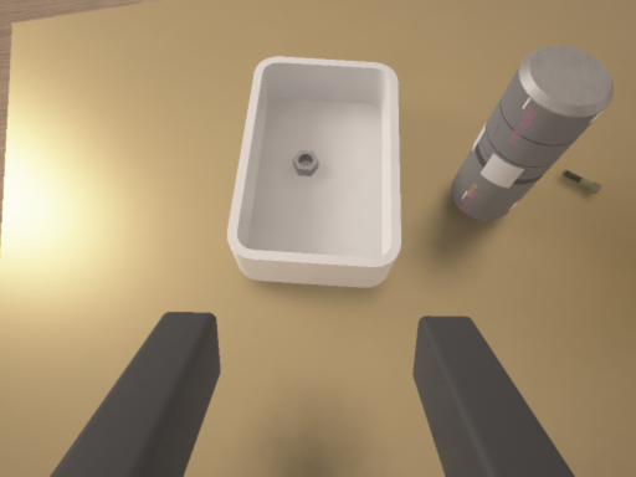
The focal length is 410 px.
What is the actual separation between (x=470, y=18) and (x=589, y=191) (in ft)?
0.747

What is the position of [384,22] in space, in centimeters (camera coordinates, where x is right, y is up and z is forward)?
(7.1, 23.0, 44.0)

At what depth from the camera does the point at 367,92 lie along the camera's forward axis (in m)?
0.378

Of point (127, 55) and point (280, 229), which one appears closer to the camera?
point (280, 229)

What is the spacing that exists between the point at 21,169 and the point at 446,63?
0.408m

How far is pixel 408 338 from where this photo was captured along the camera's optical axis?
30.3 cm

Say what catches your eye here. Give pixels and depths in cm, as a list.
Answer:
- can (531, 128): 24.3 cm
- nut (304, 157): 35.7 cm
- bolt (583, 181): 35.4 cm
- tray (342, 180): 35.5 cm

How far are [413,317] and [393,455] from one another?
9.4 centimetres

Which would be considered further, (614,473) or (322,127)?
(322,127)

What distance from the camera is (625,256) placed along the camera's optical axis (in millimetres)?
334

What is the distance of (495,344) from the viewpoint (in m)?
0.303

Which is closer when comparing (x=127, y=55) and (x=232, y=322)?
(x=232, y=322)

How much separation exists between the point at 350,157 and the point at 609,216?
8.80 inches

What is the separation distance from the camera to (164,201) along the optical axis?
34.7cm

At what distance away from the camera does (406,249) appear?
1.092 feet

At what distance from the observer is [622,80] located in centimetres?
41.3

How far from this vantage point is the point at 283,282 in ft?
1.048

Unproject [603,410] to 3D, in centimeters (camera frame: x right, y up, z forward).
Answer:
(19.7, -11.9, 28.5)
